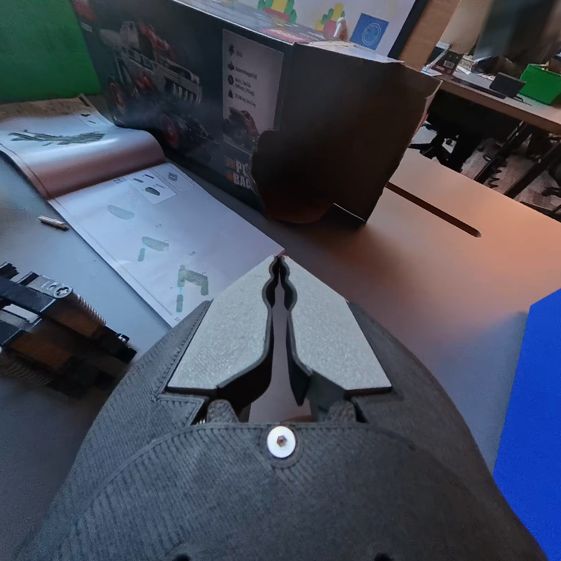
Depth comparison between point column 17, row 388 and point column 119, row 66: which is farther? -> Point column 119, row 66.
Compared to point column 148, row 52, how much farther from the lens is point column 516, row 221? Answer in inches. -> 5.6 inches.
Which of point column 53, row 229 and point column 244, row 67 is the camera farther from? -> Point column 53, row 229.
What's the depth of point column 275, row 230 in this frame? Answer in inches. -> 10.0 inches.
What is the Euclidean distance between point column 244, row 67 and point column 53, row 229? Answer in inches. -> 8.3 inches.
need distance point column 275, row 230 to point column 516, row 221
Answer in inches. -> 15.0 inches.
